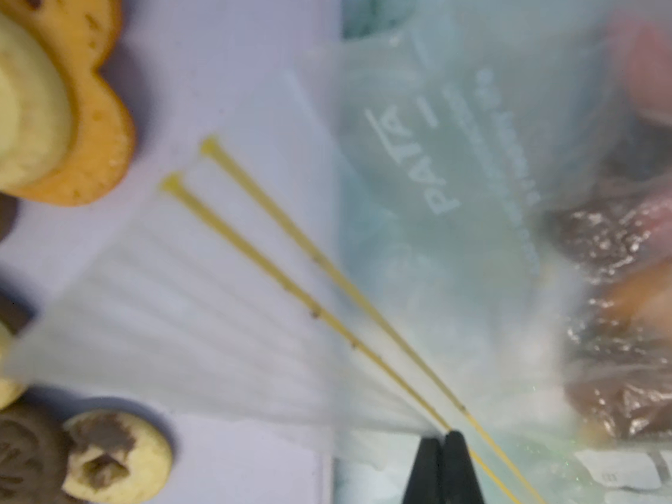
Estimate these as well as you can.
The camera is separated from pixel (126, 459) by 127 millimetres.
Pixel (232, 416) lies at a distance from pixel (271, 439) of about 14 millimetres.
The distance from the camera to pixel (232, 416) comes out to 126 millimetres.
Between pixel (271, 439) and pixel (89, 23), the one more in the foreground is pixel (89, 23).
Relative to the camera, pixel (155, 96) sits at a depth of 90 millimetres.
The estimated depth of pixel (656, 55) from the camera is 70 millimetres.
Along the camera's viewing axis, pixel (268, 140) is 92 millimetres out.
